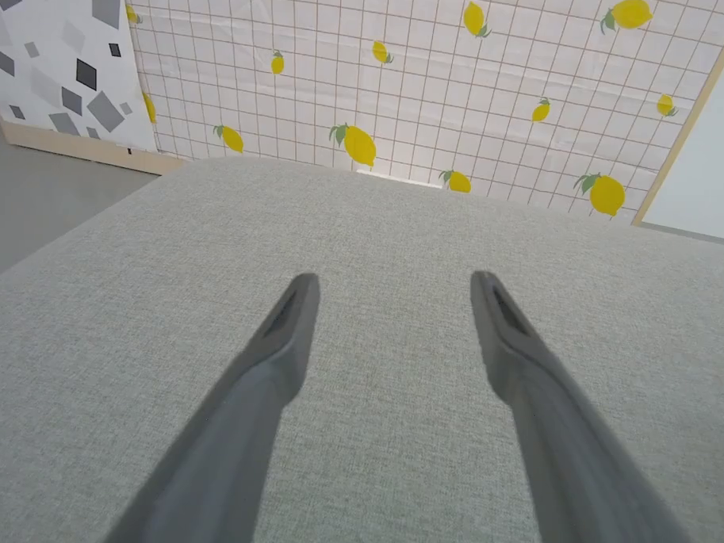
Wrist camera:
Q: What's the z-distance of the point at column 175, row 284 from the camera, in centimetres? No need to be exact.
A: 26 centimetres.
Q: How far is the point at column 175, row 284 to the point at column 442, row 365, in centimetres? No need to be exact.
A: 18 centimetres.
Q: Give me the depth of the point at column 336, row 529. In centimetres, please. No need to be exact.
A: 16 centimetres.
Q: Work out how far the point at column 442, row 365 is from the camera's viewpoint. In centimetres, please. No need to be exact.
A: 22 centimetres.
Q: The point at column 86, row 155 from the point at column 51, row 181, distance, in centimetres? No need to be exact.
A: 13 centimetres.
Q: the camera and the point at column 86, row 155 less than 50 centimetres apart?
A: Nope.
Q: How far do you reckon the point at column 336, row 529 is from the point at column 90, row 332, in centimetres? No need to be exact.
A: 18 centimetres.
